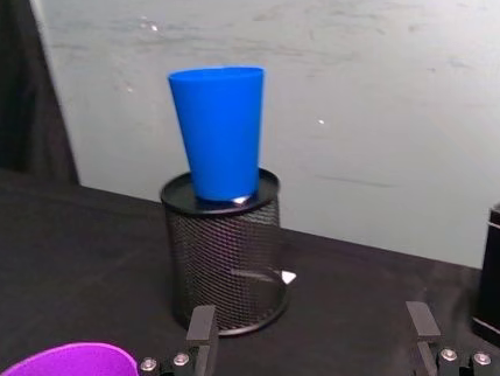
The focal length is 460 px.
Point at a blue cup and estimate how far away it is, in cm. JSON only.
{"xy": [216, 99], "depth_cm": 27.6}
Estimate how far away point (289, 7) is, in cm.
68.3
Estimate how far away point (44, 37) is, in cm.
96.9
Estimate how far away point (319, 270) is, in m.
0.398
